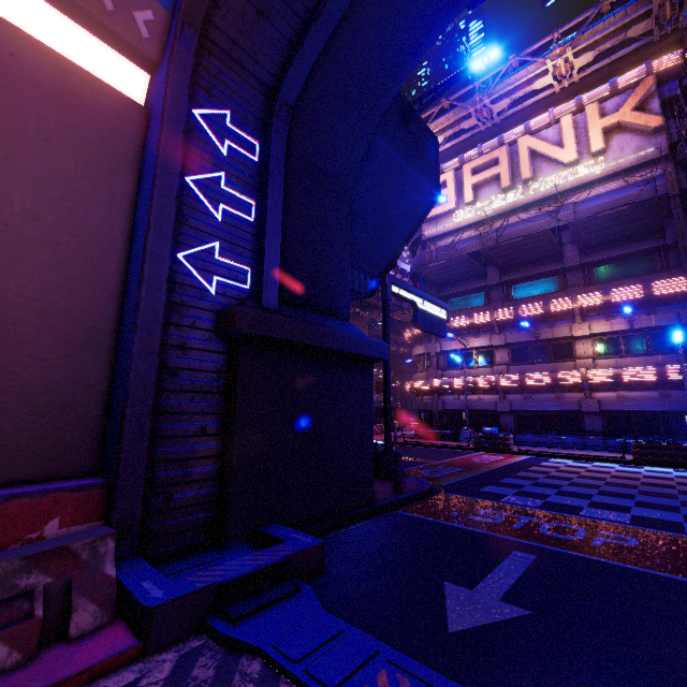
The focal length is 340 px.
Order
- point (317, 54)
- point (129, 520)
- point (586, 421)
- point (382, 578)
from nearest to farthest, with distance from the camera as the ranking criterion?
point (129, 520)
point (382, 578)
point (317, 54)
point (586, 421)

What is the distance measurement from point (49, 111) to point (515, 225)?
2712 centimetres

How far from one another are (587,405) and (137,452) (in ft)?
78.7

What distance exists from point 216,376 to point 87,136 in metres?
4.32

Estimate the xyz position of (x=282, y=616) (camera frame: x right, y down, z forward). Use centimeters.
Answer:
(-68, 308, 388)

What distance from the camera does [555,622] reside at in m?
3.99

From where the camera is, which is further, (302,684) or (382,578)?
(382,578)

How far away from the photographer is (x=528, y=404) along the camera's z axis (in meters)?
23.1

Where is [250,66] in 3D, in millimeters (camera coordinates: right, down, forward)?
(-1915, -5724, 7086)

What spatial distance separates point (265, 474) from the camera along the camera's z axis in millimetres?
6113

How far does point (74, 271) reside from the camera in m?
5.14

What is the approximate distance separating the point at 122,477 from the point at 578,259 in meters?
26.4

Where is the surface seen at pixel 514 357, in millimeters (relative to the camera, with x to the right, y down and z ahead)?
(12375, 1047, 24828)

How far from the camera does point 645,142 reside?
791 inches

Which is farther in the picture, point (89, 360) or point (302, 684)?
point (89, 360)

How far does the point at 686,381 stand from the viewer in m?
17.5

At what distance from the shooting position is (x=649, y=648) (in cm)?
355

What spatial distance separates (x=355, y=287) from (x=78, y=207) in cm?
1025

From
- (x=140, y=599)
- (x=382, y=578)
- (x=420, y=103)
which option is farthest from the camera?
(x=420, y=103)

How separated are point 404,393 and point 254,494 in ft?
195

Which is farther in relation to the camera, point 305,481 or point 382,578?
point 305,481

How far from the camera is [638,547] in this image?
6.20m

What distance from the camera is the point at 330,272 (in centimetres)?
871
